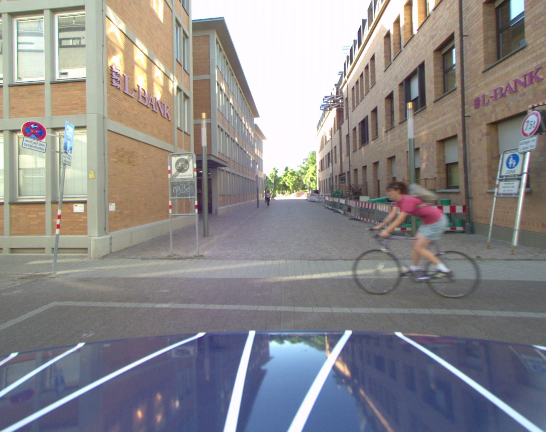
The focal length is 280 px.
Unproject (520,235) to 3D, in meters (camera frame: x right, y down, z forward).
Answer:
(5.56, 0.40, 6.98)

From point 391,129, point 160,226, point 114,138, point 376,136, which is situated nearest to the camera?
point 114,138

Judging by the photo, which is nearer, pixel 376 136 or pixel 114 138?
pixel 114 138

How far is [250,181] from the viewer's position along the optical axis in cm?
3829

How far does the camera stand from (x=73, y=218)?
716cm

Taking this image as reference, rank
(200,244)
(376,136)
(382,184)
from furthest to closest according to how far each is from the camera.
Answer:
(376,136), (382,184), (200,244)

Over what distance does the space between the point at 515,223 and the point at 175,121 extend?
1243 centimetres

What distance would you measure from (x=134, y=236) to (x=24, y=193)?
3.09 metres

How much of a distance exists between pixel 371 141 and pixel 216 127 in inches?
447

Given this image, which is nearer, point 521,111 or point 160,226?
point 521,111

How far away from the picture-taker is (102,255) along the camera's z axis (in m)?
7.12

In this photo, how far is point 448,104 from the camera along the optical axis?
1099 cm

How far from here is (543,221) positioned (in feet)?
24.6

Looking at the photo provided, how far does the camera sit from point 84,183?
691 centimetres

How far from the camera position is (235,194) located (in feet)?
89.7

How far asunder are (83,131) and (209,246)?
4856 mm

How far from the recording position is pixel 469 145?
10007mm

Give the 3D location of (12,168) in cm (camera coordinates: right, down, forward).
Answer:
(-716, -128, 718)

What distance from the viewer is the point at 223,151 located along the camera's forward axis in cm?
2211

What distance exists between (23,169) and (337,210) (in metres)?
17.5

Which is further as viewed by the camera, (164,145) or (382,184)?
(382,184)

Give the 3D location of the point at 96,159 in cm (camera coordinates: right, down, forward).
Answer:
(-461, -146, 694)

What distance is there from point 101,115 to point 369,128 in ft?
64.3
